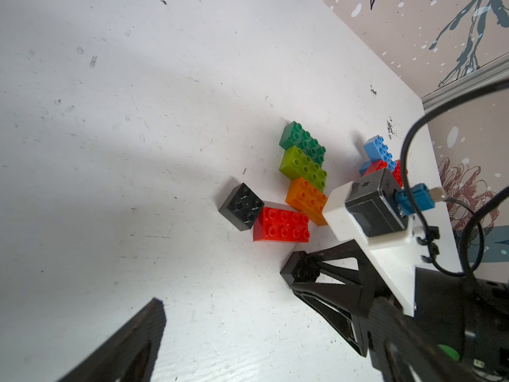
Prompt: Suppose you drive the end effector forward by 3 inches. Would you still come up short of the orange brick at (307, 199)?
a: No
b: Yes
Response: b

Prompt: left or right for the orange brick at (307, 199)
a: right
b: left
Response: a

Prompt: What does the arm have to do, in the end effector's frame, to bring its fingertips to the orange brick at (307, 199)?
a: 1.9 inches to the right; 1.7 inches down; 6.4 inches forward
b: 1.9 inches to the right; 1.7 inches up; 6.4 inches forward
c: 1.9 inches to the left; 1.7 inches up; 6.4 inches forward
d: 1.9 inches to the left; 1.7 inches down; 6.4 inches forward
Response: a

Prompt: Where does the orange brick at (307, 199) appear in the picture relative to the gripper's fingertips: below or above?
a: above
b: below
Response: a

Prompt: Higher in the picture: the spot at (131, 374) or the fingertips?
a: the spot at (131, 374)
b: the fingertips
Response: b

